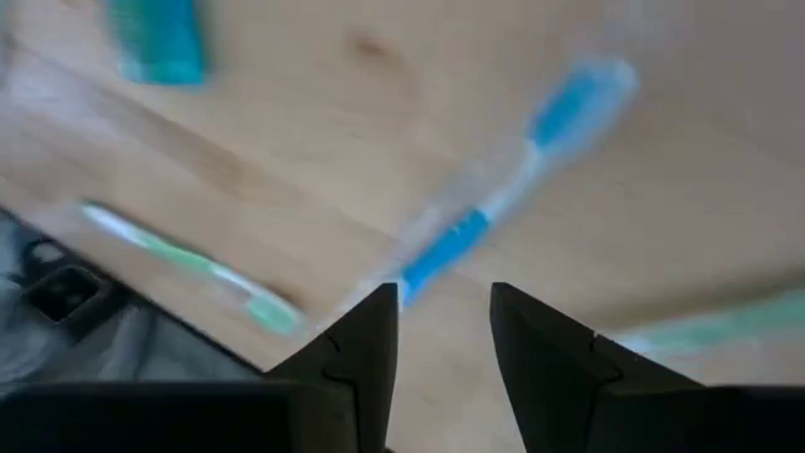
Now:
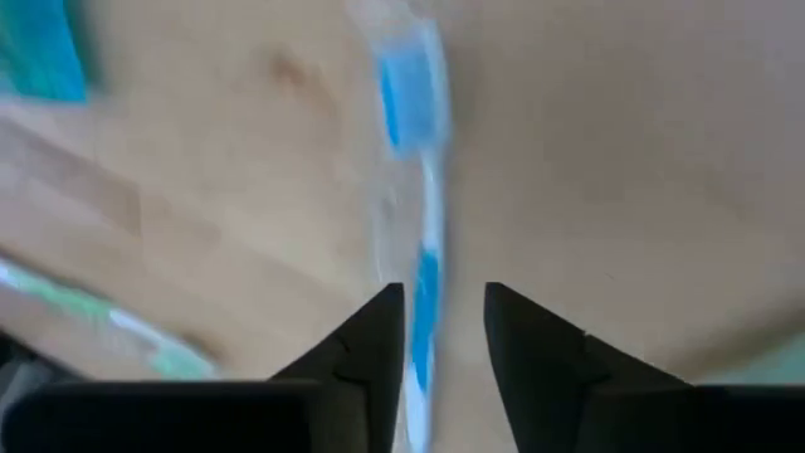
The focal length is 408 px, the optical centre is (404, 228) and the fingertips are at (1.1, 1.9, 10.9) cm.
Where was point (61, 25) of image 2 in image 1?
[181, 21]
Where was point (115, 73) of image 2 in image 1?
[223, 59]
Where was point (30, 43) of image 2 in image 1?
[155, 36]
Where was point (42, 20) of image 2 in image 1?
[165, 17]
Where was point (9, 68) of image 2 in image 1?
[139, 54]
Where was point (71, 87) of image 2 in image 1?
[190, 73]
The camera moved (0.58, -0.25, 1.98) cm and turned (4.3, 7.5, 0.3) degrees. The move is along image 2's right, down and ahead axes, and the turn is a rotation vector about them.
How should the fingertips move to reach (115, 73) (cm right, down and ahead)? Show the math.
Match in image 1: (223, 59)
Lens distortion: small
Corrected for the turn = (223, 59) rotated by (-4.3, -7.5, -0.3) degrees = (160, 85)
Shift in x = 160 - 115 = 45 px
Pixels from centre = 160 - 404 = -244 px
Depth = (focal length * move right - pixels from centre * move ahead) / shift = (408 * 0.58 - (-244) * 1.98) / 45 = (236.64 - (-483.12)) / 45 = 719.76 / 45 = 16.0 cm
Right of the camera ≈ -11.5 cm
Down from the camera ≈ -6.2 cm
Offset = (right, down, depth) - fingertips = (-11.5, -6.2, 16.0) - (1.1, 1.9, 10.9) = (-12.6, -8.1, 5.1) cm
Would the fingertips close on that exact spot? no
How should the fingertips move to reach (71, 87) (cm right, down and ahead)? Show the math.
Match in image 1: (190, 73)
Lens distortion: small
Corrected for the turn = (190, 73) rotated by (-4.3, -7.5, -0.3) degrees = (123, 97)
Shift in x = 123 - 71 = 52 px
Pixels from centre = 123 - 404 = -281 px
Depth = (focal length * move right - pixels from centre * move ahead) / shift = (408 * 0.58 - (-281) * 1.98) / 52 = (236.64 - (-556.38)) / 52 = 793.02 / 52 = 15.3 cm
Right of the camera ≈ -12.7 cm
Down from the camera ≈ -5.3 cm
Offset = (right, down, depth) - fingertips = (-12.7, -5.3, 15.3) - (1.1, 1.9, 10.9) = (-13.8, -7.2, 4.4) cm
Would the fingertips close on that exact spot? no
